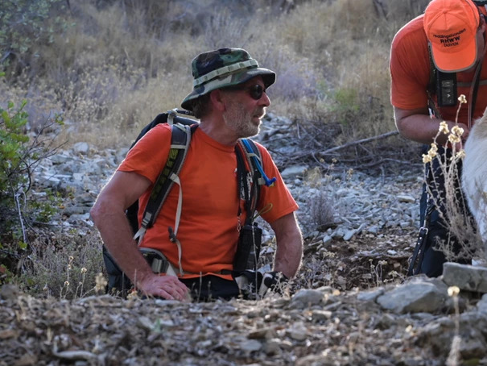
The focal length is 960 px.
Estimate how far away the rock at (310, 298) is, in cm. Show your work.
Opposite edges: (289, 302), (327, 295)
Physical size ≈ 15.0 cm
Apparent size = √((327 - 289)² + (302 - 295)²) = 39 px
Depth = focal length · physical size / apparent size = 960 · 15.0 / 39 = 369.2 cm
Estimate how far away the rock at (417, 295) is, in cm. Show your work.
Opposite edges: (376, 298), (448, 297)
Physical size ≈ 26.9 cm
Apparent size = √((448 - 376)² + (298 - 297)²) = 72 px
Depth = focal length · physical size / apparent size = 960 · 26.9 / 72 = 358.7 cm
